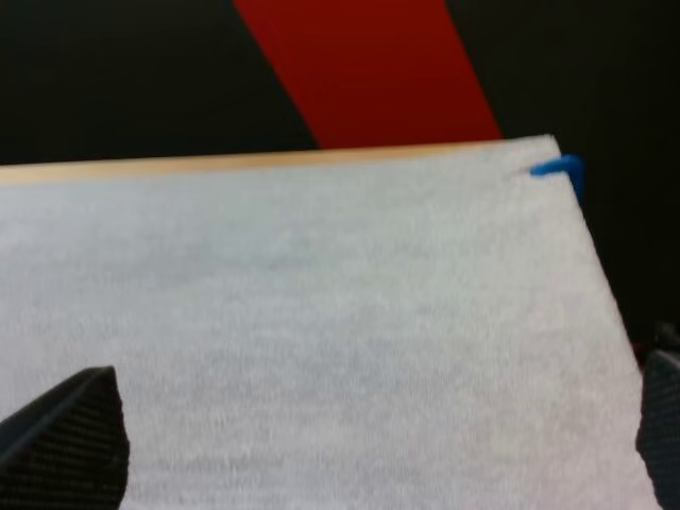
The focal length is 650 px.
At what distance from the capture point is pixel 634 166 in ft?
3.13

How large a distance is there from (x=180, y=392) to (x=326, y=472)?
140mm

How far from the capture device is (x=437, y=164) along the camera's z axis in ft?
2.36

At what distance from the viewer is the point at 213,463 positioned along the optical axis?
44.7 cm

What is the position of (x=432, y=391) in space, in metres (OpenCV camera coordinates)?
(0.062, 0.093, 0.473)

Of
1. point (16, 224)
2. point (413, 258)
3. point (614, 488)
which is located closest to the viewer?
point (614, 488)

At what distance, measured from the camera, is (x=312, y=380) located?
494mm

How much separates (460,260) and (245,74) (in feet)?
1.70

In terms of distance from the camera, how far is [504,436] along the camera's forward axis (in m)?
0.44

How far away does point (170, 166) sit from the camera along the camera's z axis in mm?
781

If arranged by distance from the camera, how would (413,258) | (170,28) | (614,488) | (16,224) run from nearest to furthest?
(614,488) < (413,258) < (16,224) < (170,28)

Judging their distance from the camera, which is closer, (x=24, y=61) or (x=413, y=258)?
(x=413, y=258)

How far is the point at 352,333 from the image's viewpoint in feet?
1.74

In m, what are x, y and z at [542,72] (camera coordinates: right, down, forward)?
(0.267, -0.264, 0.893)

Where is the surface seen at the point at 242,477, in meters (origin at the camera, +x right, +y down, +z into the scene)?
(-0.070, 0.142, 0.435)

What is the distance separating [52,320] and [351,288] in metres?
0.27

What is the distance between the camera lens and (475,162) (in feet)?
2.34

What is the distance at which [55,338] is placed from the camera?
56.5 cm

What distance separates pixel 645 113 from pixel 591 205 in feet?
0.55

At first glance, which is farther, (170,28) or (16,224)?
(170,28)

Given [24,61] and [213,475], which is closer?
[213,475]

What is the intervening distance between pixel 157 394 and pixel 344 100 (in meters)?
0.60

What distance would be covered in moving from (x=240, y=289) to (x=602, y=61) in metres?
0.60
